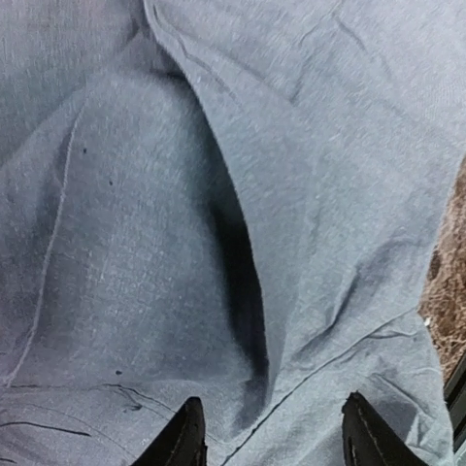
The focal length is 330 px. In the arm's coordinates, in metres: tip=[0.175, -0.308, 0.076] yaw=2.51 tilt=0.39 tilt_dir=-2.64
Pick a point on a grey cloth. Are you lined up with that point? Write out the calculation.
Grey cloth: at (162, 146)
Where the gripper would land: (257, 359)
Offset right in the image: about -0.031 m
Offset up in the image: about 0.081 m
Image right, in the arm's axes = (cos(yaw), sin(yaw)) = (cos(2.51), sin(2.51)) = (-0.807, 0.590)
Image up, in the arm's axes = (-sin(yaw), cos(yaw)) = (-0.590, -0.807)
Move = offset right * image right + offset up * image up = -0.031 * (-0.807, 0.590) + 0.081 * (-0.590, -0.807) = (-0.023, -0.084) m
Goal = tip + move = (0.175, -0.308) + (-0.023, -0.084) = (0.152, -0.392) m
Distance to move = sqrt((-0.023)^2 + (-0.084)^2) = 0.087 m
Lined up (within 0.02 m)? 0.087 >= 0.02, so no
